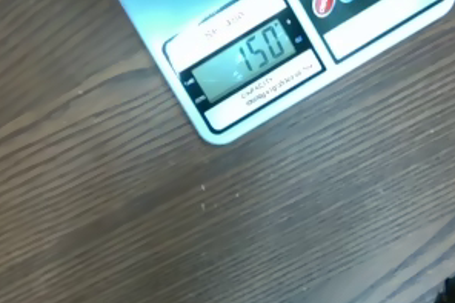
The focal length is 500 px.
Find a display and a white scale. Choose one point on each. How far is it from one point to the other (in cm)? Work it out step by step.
Display: at (251, 57), depth ≈ 26.0 cm
White scale: at (265, 11), depth ≈ 25.5 cm
Offset across the image ≈ 2.4 cm
Depth offset = 26.0 - 25.5 = 0.5 cm
Total distance = √(offset across the image² + depth offset²) = √(2.4² + 0.5²) = 2.5 cm
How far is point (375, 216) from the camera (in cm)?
27.5
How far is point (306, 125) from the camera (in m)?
0.28
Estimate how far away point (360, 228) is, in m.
0.28
